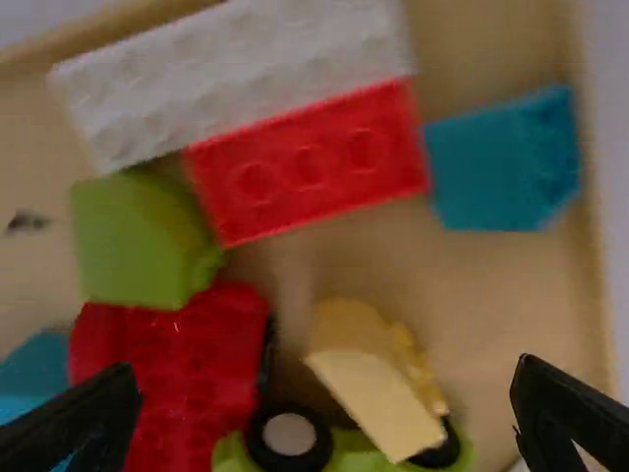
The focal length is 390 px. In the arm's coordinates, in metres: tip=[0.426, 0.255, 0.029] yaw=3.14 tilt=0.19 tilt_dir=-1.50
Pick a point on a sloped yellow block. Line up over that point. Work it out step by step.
Sloped yellow block: at (366, 359)
Spot straight below the gripper: (325, 334)
Gap right in the picture ≈ 0.012 m
Gap up in the picture ≈ -0.005 m
Picture right, in the arm's axes = (cos(yaw), sin(yaw)) = (cos(3.14), sin(3.14)) = (-1.000, 0.002)
Picture up, in the arm's axes = (-sin(yaw), cos(yaw)) = (-0.002, -1.000)
Move = gap right * picture right + gap up * picture up = 0.012 * (-1.000, 0.002) + (-0.005) * (-0.002, -1.000) = (-0.012, 0.005) m
Goal = tip + move = (0.426, 0.255) + (-0.012, 0.005) = (0.414, 0.260) m
Distance to move = sqrt((-0.012)^2 + 0.005^2) = 0.013 m
Lined up to begin with (within 0.02 m)? 0.013 < 0.02, so yes
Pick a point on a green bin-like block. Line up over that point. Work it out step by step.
Green bin-like block: at (147, 250)
Spot straight below the gripper: (325, 334)
Gap right in the picture ≈ -0.048 m
Gap up in the picture ≈ 0.029 m
Picture right, in the arm's axes = (cos(yaw), sin(yaw)) = (cos(3.14), sin(3.14)) = (-1.000, 0.002)
Picture up, in the arm's axes = (-sin(yaw), cos(yaw)) = (-0.002, -1.000)
Move = gap right * picture right + gap up * picture up = -0.048 * (-1.000, 0.002) + 0.029 * (-0.002, -1.000) = (0.048, -0.029) m
Goal = tip + move = (0.426, 0.255) + (0.048, -0.029) = (0.474, 0.226) m
Distance to move = sqrt(0.048^2 + (-0.029)^2) = 0.056 m
Lined up to begin with (within 0.02 m)? 0.056 >= 0.02, so no
